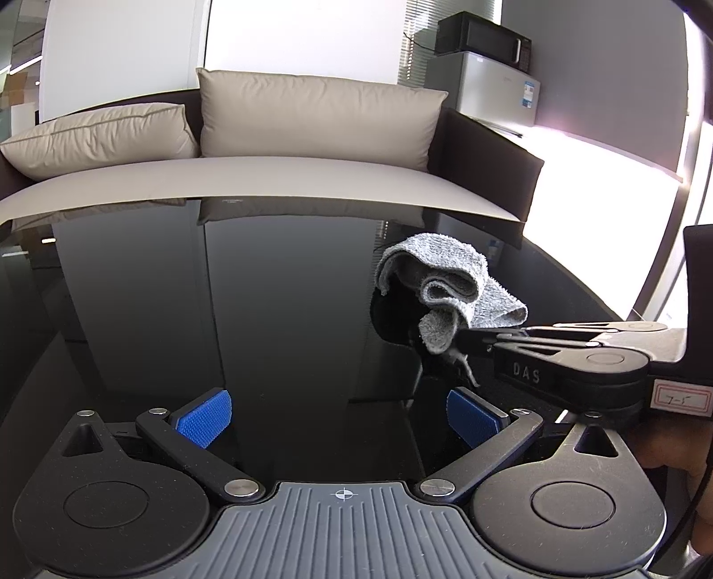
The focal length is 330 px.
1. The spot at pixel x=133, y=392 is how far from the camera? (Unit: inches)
7.5 in.
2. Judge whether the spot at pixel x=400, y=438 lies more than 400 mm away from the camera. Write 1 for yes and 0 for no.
0
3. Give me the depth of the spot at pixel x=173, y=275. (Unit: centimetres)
31.7 cm.
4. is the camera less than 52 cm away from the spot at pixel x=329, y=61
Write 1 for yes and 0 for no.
0
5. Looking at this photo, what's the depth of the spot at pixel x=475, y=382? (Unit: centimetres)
22.7 cm.
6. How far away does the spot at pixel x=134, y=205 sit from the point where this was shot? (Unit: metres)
0.511 m.
